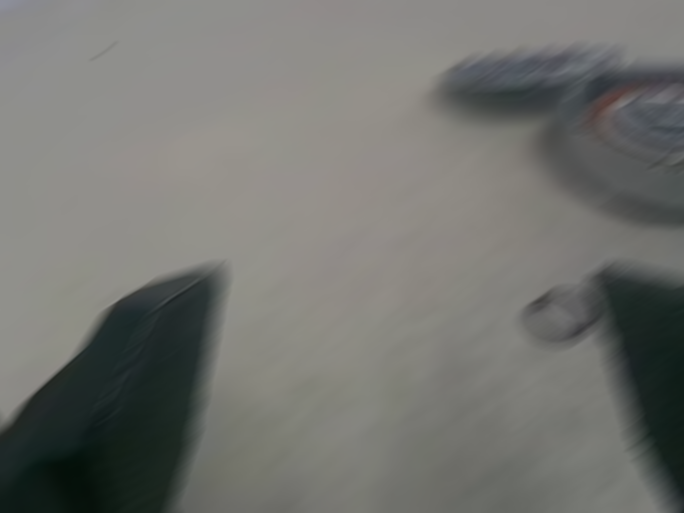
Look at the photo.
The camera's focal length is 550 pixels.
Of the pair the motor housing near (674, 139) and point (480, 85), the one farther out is point (480, 85).
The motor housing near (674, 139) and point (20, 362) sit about 22.3cm from each other.
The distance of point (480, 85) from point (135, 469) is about 24.3cm.
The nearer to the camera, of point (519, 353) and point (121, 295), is point (519, 353).
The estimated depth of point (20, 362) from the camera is 15.4cm.
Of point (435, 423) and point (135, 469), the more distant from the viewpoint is point (435, 423).
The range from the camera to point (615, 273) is 9.5cm.
